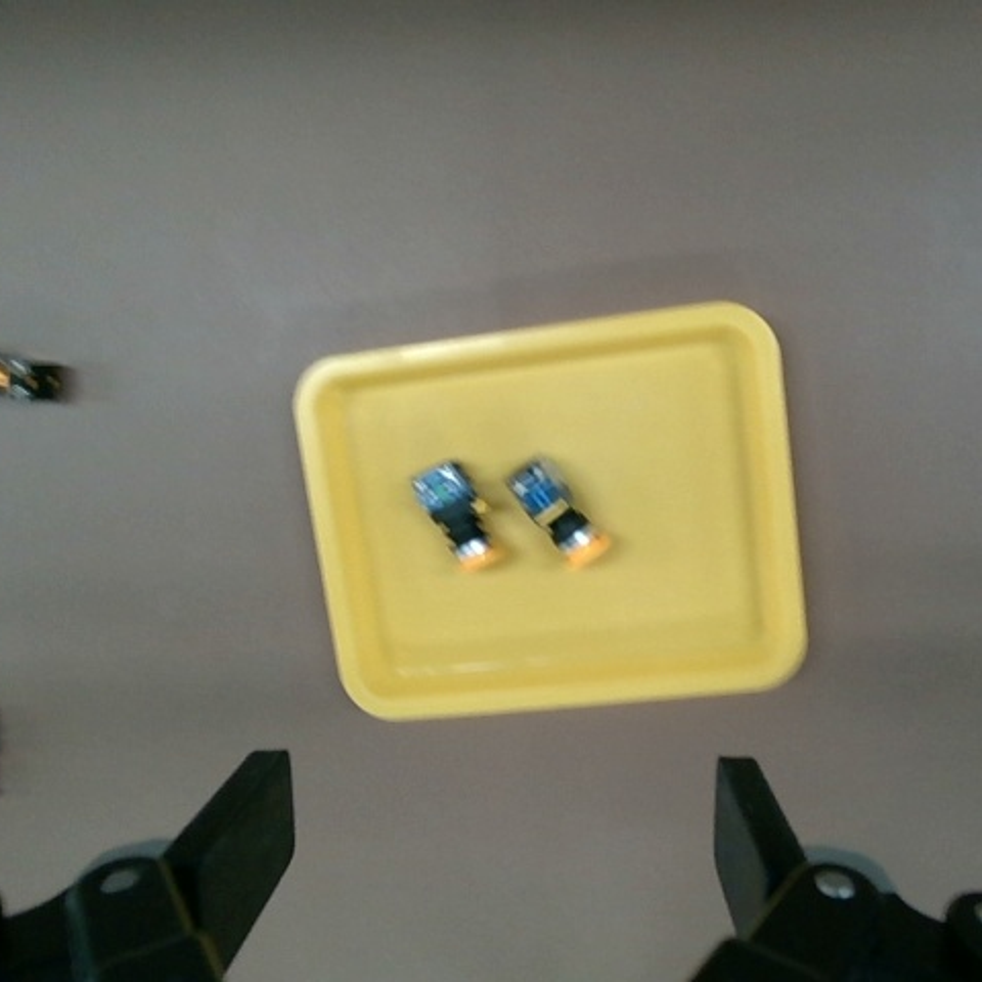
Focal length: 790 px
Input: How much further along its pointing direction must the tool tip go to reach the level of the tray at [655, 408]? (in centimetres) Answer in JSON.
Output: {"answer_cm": 40}
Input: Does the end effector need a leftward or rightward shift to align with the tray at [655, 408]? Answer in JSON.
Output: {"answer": "right"}
